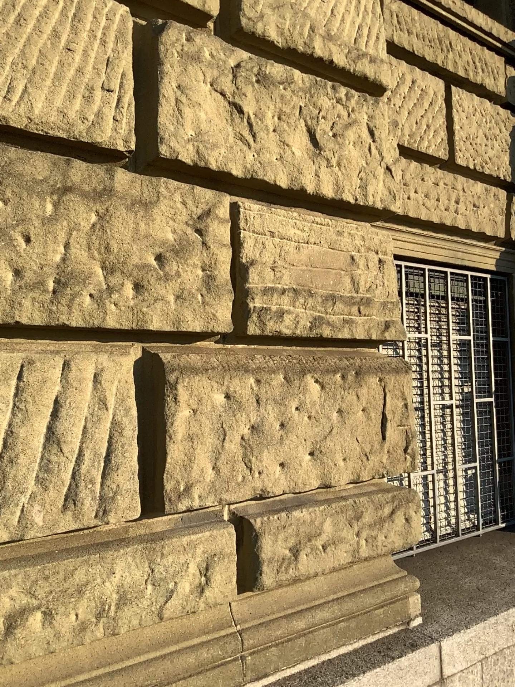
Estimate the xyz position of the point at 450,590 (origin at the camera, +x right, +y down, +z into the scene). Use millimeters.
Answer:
(814, 1066, 2389)

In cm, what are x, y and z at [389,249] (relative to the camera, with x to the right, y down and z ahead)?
(54, -36, 234)

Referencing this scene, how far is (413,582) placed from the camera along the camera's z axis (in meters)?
2.19

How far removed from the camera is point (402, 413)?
2166 mm

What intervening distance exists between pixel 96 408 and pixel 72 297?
29cm

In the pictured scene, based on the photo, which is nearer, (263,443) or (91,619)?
(91,619)

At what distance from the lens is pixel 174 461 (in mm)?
1589

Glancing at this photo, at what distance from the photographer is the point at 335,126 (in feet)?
6.89

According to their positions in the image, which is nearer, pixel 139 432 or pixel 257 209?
pixel 139 432

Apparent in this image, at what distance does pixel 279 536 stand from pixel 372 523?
1.36ft

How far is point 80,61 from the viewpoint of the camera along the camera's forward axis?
156cm

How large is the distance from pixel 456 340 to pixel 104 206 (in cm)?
238

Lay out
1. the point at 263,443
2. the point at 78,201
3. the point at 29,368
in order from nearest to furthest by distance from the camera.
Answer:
the point at 29,368 → the point at 78,201 → the point at 263,443

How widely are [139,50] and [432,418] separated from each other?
7.93 ft

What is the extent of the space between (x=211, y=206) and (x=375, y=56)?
1206 millimetres

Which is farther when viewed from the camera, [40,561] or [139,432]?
[139,432]

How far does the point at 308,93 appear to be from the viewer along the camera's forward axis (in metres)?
2.03

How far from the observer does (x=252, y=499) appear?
1.83 m

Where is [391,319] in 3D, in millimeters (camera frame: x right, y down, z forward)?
(522, -64, 2201)

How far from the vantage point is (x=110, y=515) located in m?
1.48

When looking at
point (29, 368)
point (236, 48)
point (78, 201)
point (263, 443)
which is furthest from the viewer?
point (236, 48)

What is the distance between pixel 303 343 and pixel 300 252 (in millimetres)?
317

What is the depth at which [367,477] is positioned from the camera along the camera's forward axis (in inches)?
81.0
